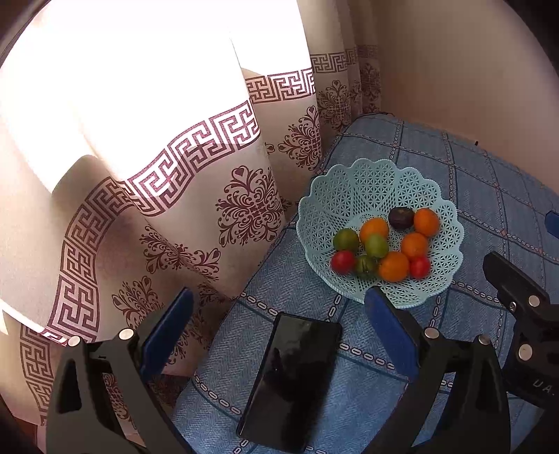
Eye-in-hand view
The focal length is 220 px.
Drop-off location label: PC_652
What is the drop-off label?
The drop-off label is PC_652.
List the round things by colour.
orange, red, green and dark brown ones
Estimate the true distance between the black phone seen at (289,388) and the surface at (245,338). I need it in centimeters.
8.0cm
Looking at this photo, what's the depth of the surface at (292,302) (centimeters)?
25.1cm
Which has the larger distance to the camera, the pale blue lattice basket seen at (370,188) or the surface at (275,395)?
the pale blue lattice basket seen at (370,188)
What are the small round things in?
The small round things are in a pale green basket.
Estimate how far from the lens the black phone seen at (289,388) is. I need it in centimeters.
18.4cm
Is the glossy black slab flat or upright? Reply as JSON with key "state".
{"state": "flat"}
